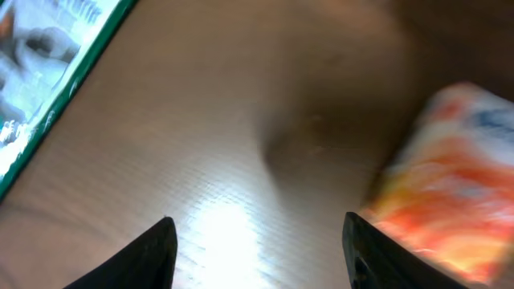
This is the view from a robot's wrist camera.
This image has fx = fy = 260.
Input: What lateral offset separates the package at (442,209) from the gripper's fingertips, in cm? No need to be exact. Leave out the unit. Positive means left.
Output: -8
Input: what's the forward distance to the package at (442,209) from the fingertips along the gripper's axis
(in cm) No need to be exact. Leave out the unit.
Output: 2
